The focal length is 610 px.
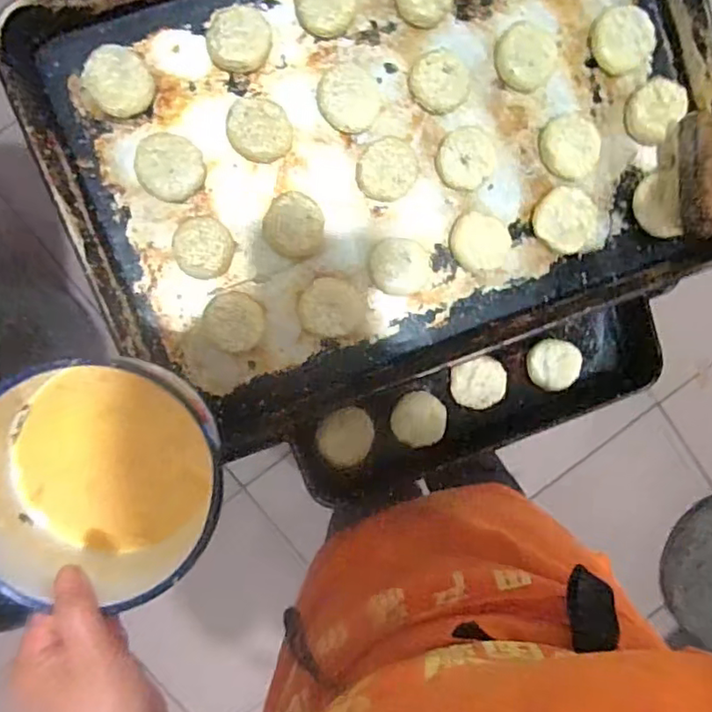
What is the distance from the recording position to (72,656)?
34.5cm

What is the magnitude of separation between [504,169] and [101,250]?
0.39 meters

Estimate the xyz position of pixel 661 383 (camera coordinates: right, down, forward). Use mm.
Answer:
(659, 60, 1291)

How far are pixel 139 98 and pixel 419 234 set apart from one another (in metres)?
0.28

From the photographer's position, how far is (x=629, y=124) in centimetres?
60.0

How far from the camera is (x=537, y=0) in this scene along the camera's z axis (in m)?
0.58

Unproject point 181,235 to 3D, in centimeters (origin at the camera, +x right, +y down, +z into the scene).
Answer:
(-15.6, -10.8, 55.1)

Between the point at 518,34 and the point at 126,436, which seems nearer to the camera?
the point at 126,436

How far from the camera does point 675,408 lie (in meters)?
1.28

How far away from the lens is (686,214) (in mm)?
560

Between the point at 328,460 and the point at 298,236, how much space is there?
0.23 m

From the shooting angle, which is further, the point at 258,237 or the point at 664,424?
the point at 664,424

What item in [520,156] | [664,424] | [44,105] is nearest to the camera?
[44,105]

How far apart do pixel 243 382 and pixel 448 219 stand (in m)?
0.26

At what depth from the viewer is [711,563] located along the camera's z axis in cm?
121.8

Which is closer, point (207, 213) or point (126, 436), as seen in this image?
point (126, 436)

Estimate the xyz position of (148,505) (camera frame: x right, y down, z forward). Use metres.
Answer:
(-0.148, 0.107, 0.434)

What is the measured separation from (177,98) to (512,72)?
1.022ft

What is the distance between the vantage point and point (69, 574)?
14.10 inches

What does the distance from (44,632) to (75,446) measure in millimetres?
121

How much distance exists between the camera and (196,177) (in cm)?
55.7

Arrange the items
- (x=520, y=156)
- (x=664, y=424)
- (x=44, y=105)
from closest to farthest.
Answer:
(x=44, y=105) → (x=520, y=156) → (x=664, y=424)

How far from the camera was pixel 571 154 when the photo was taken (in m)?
0.57
